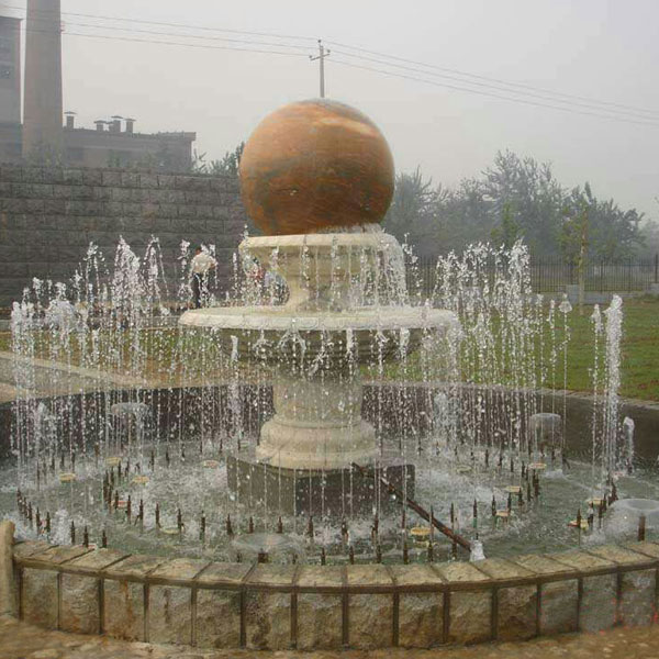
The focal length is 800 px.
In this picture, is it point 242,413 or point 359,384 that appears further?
point 242,413

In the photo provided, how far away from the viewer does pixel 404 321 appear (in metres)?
5.49

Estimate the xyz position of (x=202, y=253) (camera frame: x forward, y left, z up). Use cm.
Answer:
(2166, 341, 205)

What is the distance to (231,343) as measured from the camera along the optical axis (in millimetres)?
5789

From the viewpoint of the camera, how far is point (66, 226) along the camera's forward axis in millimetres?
22375

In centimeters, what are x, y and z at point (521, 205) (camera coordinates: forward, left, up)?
(5538, -1319, 850)

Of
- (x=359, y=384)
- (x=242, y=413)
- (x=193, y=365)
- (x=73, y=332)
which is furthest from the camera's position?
(x=73, y=332)

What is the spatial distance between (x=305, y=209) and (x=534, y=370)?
25.7 feet

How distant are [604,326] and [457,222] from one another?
40066 millimetres

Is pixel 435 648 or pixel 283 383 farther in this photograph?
pixel 283 383

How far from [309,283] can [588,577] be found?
3.29m

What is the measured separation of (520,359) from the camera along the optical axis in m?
14.2

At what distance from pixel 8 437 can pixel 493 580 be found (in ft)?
18.5

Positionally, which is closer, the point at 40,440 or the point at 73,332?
the point at 40,440

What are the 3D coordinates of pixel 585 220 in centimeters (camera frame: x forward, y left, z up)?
(2675, -852, 363)

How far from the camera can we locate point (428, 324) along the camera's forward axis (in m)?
5.60

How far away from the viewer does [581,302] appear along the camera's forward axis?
2425 centimetres

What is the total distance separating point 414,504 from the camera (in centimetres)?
518

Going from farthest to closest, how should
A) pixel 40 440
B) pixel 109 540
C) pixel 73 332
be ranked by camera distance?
pixel 73 332
pixel 40 440
pixel 109 540

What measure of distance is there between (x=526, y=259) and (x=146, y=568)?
2398 cm

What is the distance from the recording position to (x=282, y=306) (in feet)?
21.5

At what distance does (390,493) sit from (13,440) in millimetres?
3927

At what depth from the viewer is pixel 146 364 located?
13758 mm
